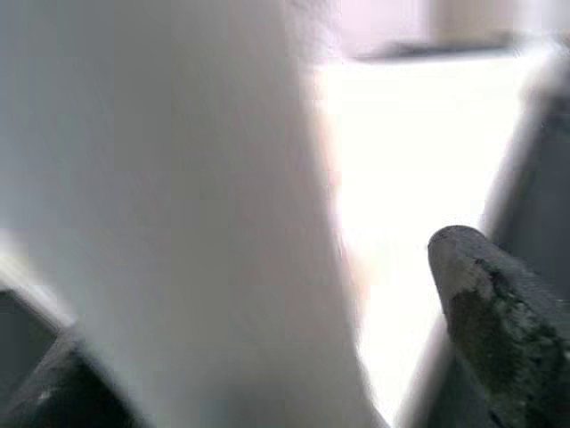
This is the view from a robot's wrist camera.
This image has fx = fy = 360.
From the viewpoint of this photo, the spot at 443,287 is 7.6 cm away.
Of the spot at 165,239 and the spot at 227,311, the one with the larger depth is the spot at 165,239.
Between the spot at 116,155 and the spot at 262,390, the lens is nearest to the spot at 262,390.
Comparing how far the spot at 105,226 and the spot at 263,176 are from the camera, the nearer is the spot at 263,176.
